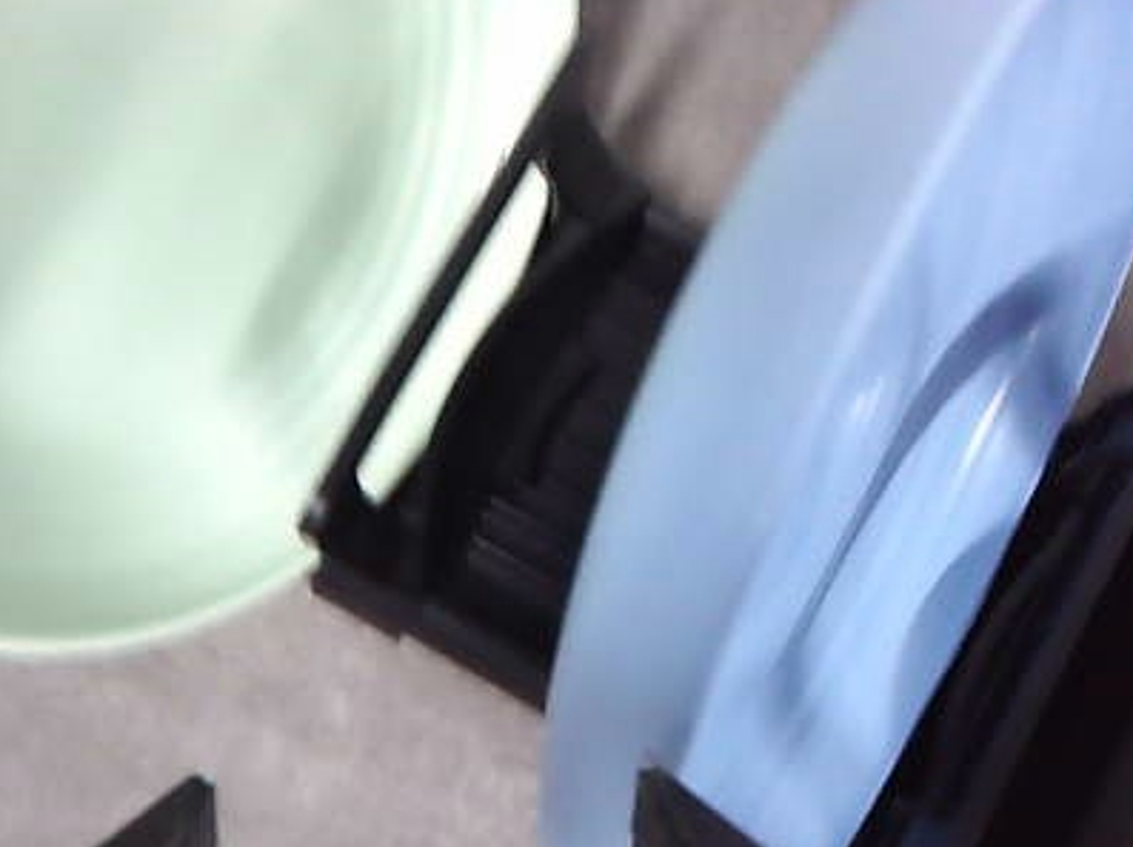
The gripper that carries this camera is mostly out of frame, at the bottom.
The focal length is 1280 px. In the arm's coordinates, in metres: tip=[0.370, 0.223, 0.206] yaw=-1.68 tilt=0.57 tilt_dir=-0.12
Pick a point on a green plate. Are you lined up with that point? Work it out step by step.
Green plate: pixel (4, 203)
Where the gripper would land: (416, 790)
Error right in the picture ≈ -0.071 m
Error up in the picture ≈ 0.097 m
Picture right, in the arm's axes = (cos(yaw), sin(yaw)) = (cos(-1.68), sin(-1.68)) = (-0.109, -0.994)
Picture up, in the arm's axes = (-sin(yaw), cos(yaw)) = (0.994, -0.109)
Move = error right × picture right + error up × picture up = -0.071 × (-0.109, -0.994) + 0.097 × (0.994, -0.109) = (0.104, 0.060) m
Goal = tip + move = (0.370, 0.223) + (0.104, 0.060) = (0.474, 0.283) m
Distance to move = √(0.104² + 0.060²) = 0.120 m
Lined up (within 0.02 m)? 0.120 ≥ 0.02, so no
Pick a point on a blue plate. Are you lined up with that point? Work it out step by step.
Blue plate: pixel (914, 400)
Where the gripper would land: (416, 790)
Error right in the picture ≈ 0.091 m
Error up in the picture ≈ 0.073 m
Picture right, in the arm's axes = (cos(yaw), sin(yaw)) = (cos(-1.68), sin(-1.68)) = (-0.109, -0.994)
Picture up, in the arm's axes = (-sin(yaw), cos(yaw)) = (0.994, -0.109)
Move = error right × picture right + error up × picture up = 0.091 × (-0.109, -0.994) + 0.073 × (0.994, -0.109) = (0.063, -0.098) m
Goal = tip + move = (0.370, 0.223) + (0.063, -0.098) = (0.433, 0.125) m
Distance to move = √(0.063² + (-0.098)²) = 0.117 m
Lined up (within 0.02 m)? 0.117 ≥ 0.02, so no
